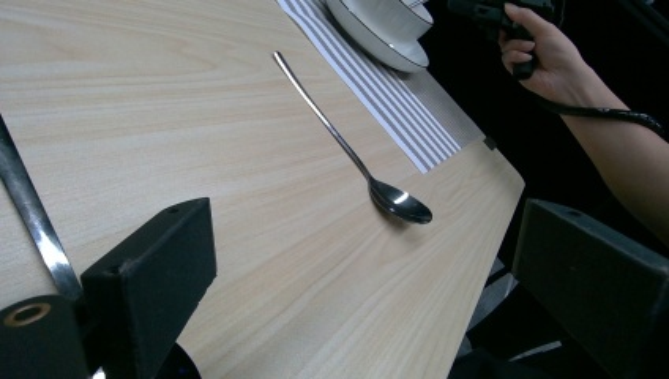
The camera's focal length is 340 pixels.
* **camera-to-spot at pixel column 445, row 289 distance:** 0.233 m.
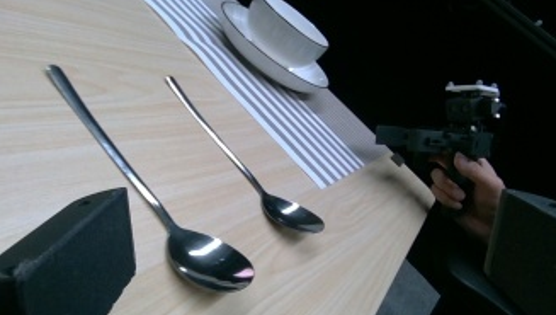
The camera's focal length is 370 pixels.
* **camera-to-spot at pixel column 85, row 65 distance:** 0.264 m.
